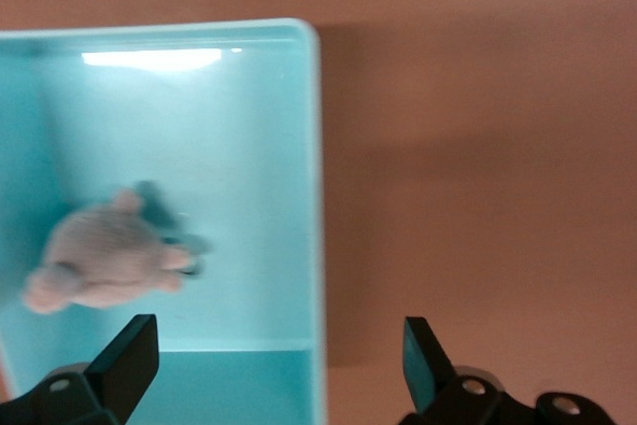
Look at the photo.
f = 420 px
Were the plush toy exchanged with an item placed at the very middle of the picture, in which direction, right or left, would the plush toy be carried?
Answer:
right
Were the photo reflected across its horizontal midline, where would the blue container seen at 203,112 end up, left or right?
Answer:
left
